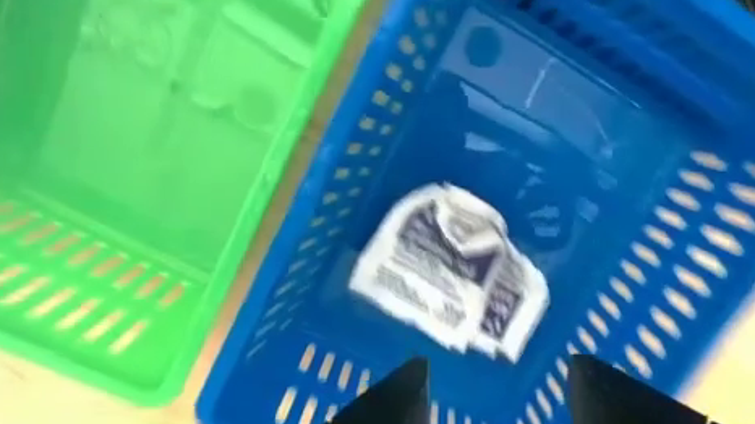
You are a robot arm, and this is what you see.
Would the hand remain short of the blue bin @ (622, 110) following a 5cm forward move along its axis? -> Yes
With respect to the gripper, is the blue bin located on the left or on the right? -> Easy: right.
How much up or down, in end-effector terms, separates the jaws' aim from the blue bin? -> Offset is 5.0cm up.
